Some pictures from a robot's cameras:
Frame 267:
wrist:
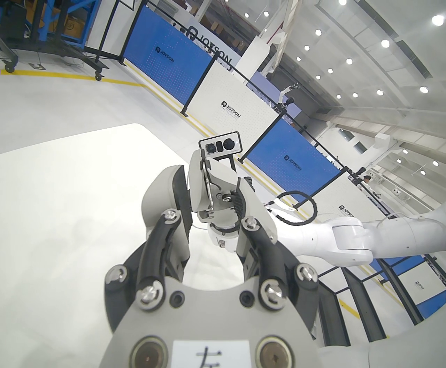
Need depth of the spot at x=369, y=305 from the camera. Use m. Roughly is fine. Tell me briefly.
Close to 1.5 meters.
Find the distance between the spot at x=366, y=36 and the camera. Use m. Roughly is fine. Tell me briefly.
Looks like 3.4 meters.
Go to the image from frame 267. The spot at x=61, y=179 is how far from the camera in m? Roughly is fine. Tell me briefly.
Maybe 0.3 meters.
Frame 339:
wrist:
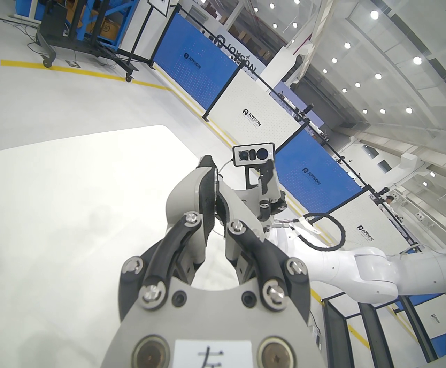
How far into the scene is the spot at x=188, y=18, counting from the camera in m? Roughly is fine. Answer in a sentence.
The camera is 3.0 meters from the spot at x=188, y=18.
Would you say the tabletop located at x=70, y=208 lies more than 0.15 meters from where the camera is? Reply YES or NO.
YES
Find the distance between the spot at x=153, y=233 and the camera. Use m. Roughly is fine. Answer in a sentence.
The camera is 0.3 meters from the spot at x=153, y=233.
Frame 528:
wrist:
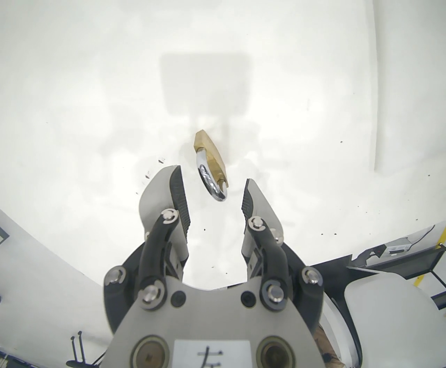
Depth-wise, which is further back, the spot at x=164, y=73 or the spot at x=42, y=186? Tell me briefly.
Probably the spot at x=42, y=186.
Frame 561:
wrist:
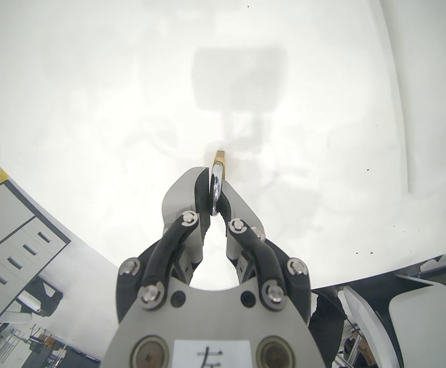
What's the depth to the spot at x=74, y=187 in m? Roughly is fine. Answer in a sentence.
I'd estimate 0.2 meters.
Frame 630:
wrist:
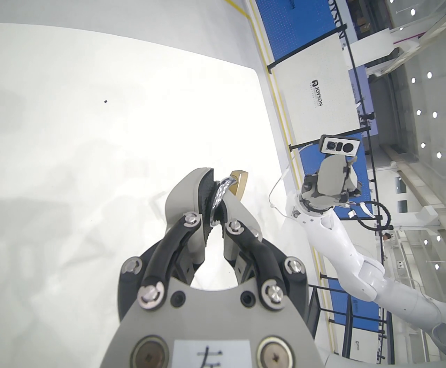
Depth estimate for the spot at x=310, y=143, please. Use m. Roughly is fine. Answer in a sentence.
I'd say 2.9 meters.
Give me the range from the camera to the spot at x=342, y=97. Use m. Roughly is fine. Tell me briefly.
Around 2.4 meters.
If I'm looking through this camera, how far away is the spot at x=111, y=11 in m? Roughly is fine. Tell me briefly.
0.9 meters.
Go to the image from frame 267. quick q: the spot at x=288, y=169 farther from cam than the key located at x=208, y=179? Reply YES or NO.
YES
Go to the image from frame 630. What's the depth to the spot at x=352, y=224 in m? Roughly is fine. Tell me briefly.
Roughly 3.0 meters.
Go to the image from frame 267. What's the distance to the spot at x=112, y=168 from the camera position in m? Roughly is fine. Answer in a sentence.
That's 0.4 meters.
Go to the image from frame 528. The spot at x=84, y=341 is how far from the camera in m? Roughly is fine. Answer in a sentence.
I'd estimate 1.9 meters.
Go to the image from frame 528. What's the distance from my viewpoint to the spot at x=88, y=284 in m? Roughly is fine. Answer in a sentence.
I'd estimate 1.5 meters.
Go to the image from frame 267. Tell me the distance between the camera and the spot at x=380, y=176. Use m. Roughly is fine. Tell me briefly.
4.6 meters or so.
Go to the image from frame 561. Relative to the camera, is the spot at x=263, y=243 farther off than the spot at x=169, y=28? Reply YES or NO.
NO
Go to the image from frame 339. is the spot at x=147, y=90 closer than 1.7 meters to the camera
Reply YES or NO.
NO
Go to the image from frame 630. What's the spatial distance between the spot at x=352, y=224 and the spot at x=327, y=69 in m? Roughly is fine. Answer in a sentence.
It comes to 2.7 meters.
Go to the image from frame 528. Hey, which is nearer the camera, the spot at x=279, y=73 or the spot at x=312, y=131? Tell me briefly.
The spot at x=279, y=73, it seems.
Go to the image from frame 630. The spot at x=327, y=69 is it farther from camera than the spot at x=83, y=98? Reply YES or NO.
YES
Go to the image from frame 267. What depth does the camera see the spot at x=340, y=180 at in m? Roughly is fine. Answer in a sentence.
I'd estimate 3.1 meters.
